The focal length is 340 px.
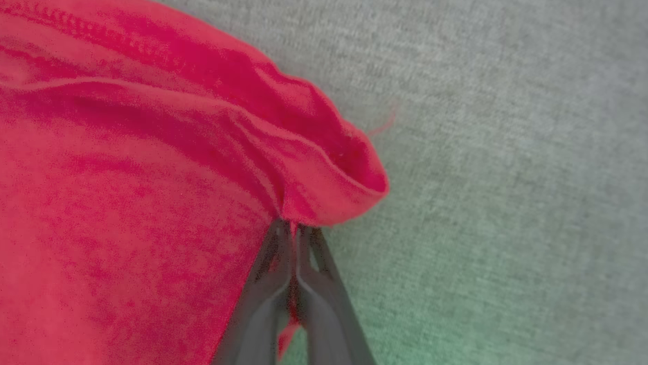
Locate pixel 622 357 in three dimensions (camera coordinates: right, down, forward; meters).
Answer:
(0.101, 0.060, 0.128)

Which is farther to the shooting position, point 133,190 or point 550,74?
point 550,74

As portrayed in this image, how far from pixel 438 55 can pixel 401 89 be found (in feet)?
0.05

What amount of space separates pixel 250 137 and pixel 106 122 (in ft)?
0.14

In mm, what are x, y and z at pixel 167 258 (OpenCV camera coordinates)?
(-45, 22, 96)

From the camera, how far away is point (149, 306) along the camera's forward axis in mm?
96

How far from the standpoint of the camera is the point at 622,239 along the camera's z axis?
0.13 metres

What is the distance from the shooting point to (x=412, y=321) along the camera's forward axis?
114mm

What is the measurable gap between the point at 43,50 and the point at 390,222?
114 millimetres

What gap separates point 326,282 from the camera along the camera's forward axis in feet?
0.25

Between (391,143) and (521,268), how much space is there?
5.9cm

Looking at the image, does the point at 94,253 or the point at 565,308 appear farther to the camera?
the point at 565,308

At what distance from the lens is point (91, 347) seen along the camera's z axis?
0.09m

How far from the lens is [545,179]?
12.0 centimetres

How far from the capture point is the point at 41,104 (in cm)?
8.8

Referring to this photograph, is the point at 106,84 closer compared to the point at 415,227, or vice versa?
the point at 106,84

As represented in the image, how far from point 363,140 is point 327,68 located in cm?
2.7

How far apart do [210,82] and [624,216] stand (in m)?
0.14

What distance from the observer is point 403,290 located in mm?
113

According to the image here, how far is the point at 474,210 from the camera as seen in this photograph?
11.6 centimetres

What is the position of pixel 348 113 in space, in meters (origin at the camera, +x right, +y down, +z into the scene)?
(0.007, -0.021, 0.108)
